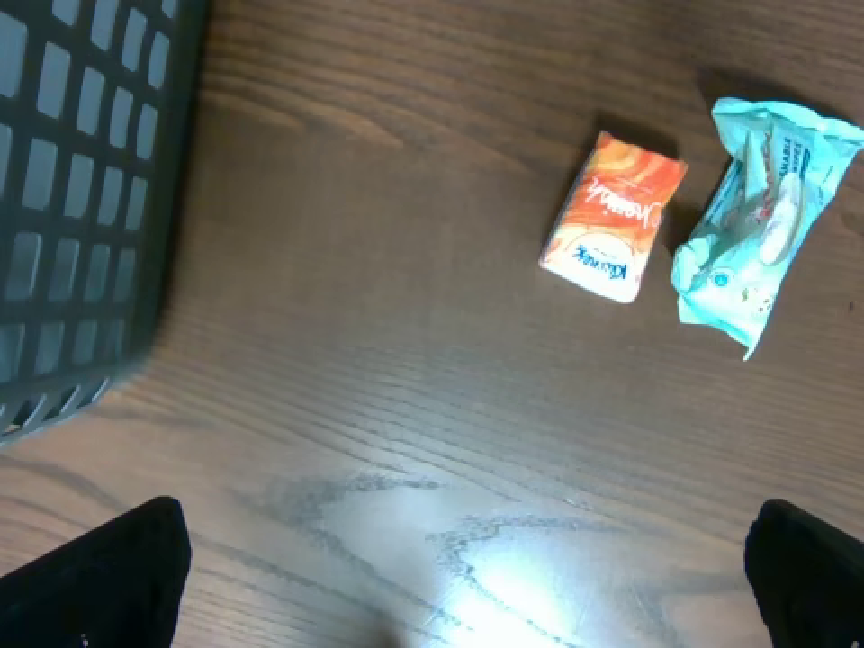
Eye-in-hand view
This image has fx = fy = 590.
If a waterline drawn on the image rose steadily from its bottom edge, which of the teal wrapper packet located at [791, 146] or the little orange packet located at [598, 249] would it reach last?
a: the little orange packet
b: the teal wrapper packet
b: the teal wrapper packet
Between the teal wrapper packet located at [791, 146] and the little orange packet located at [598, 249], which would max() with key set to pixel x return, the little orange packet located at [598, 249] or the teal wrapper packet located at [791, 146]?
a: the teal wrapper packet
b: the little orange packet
a: the teal wrapper packet
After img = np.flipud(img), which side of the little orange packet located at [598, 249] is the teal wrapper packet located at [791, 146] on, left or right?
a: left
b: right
b: right
